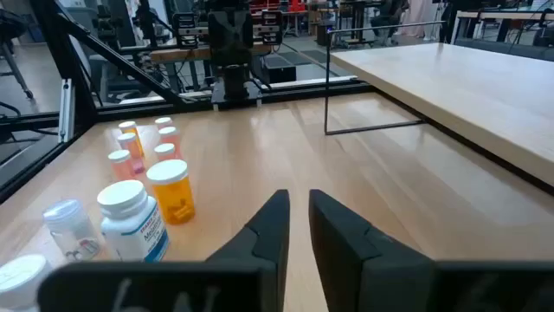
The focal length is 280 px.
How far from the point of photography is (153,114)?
0.69 meters

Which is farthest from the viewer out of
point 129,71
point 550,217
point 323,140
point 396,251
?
point 129,71

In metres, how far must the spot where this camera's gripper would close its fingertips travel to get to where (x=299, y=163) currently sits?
0.33

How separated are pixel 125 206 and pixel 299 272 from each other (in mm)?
167

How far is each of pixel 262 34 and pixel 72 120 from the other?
45.6cm

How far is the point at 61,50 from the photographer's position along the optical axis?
0.59 m

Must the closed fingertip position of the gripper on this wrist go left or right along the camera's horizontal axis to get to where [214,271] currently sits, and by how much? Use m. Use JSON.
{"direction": "left", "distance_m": 0.018}

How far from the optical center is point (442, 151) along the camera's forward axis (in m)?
0.45

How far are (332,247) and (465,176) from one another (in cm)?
38.5

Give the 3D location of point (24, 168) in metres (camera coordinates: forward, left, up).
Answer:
(0.482, 0.435, -0.023)

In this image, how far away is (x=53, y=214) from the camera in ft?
0.88

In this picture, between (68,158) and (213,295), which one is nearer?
(213,295)

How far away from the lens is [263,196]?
371 millimetres

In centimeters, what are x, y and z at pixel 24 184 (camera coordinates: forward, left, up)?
(45.5, 41.0, -4.7)

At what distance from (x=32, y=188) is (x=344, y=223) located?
0.53 m

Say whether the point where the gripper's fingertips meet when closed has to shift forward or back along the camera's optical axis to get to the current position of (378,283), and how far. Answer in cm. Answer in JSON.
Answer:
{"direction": "back", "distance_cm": 5.4}

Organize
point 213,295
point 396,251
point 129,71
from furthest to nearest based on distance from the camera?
point 129,71 → point 396,251 → point 213,295

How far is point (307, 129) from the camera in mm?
555

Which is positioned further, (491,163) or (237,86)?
(237,86)

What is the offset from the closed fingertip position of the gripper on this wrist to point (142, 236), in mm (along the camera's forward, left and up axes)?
(146, 132, -55)

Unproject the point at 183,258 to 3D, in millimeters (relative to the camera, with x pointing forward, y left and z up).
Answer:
(286, 94, -106)

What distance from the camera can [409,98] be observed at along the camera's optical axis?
0.26 meters

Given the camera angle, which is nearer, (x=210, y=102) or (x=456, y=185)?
(x=456, y=185)

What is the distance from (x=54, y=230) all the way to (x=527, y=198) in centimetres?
51.9

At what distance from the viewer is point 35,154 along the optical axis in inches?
20.95

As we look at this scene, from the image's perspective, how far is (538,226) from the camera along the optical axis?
290 mm

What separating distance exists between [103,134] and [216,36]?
1.107 ft
